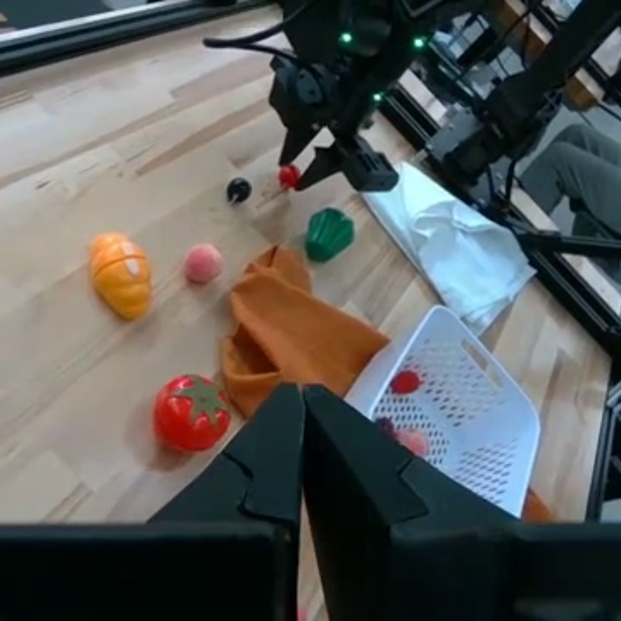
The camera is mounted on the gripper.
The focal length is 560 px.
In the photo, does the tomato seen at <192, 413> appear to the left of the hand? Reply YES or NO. YES
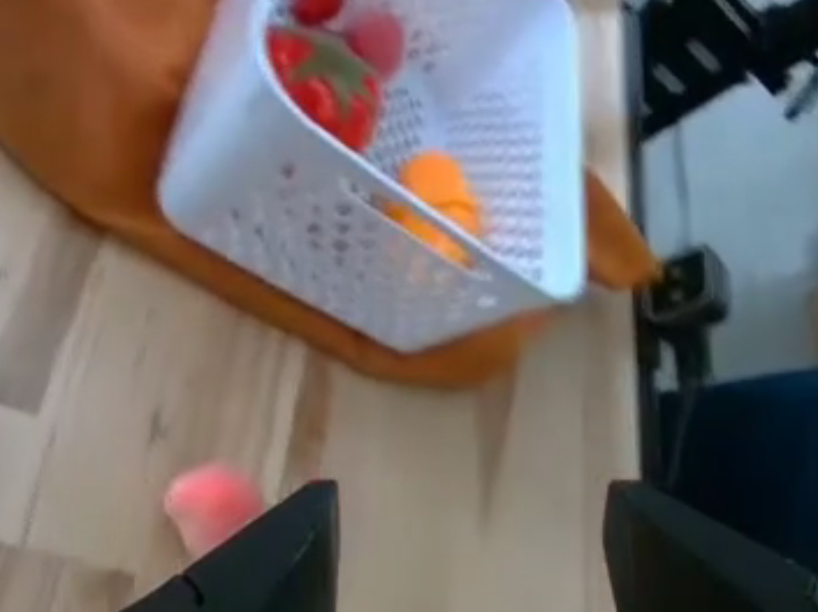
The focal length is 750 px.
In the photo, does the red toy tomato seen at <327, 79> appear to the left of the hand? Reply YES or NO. YES
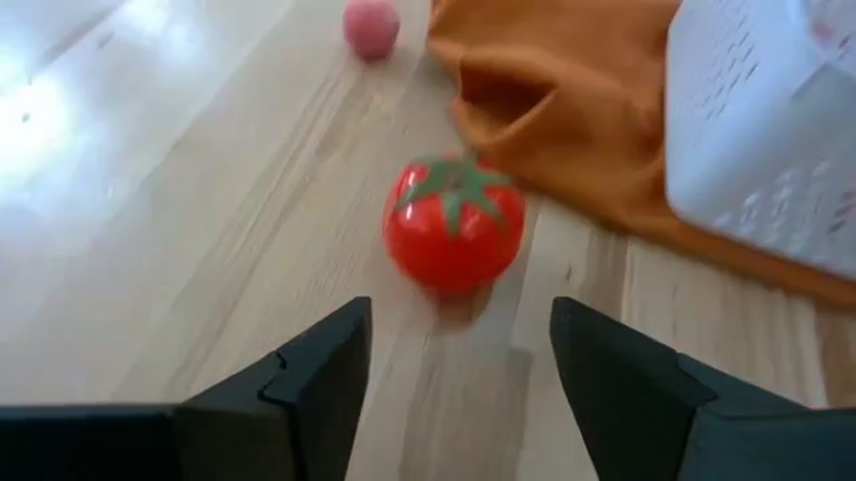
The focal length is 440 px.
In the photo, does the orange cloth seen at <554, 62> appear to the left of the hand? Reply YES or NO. NO
